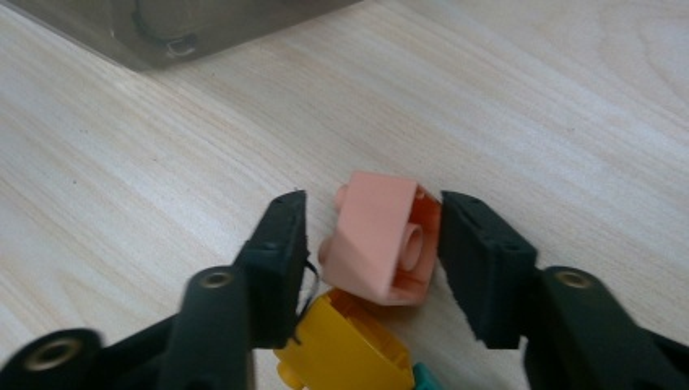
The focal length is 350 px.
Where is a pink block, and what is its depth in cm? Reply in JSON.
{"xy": [376, 255], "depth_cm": 8.2}
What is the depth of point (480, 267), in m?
0.073
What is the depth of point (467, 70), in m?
0.130
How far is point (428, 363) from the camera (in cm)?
11.4
